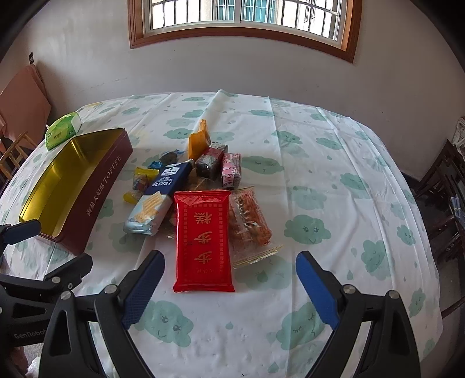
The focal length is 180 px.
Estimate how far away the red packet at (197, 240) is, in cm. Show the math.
Actual size ≈ 5.1 cm
Opposite edges: (176, 241), (228, 240)
Size in the image = √((228 - 176)² + (241 - 240)²) = 52 px
Distance from the camera = focal length × actual size / size in the image = 180 × 5.1 / 52 = 17.7 cm
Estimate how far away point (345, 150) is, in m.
0.342
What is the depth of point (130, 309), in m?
0.063
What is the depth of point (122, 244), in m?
0.193
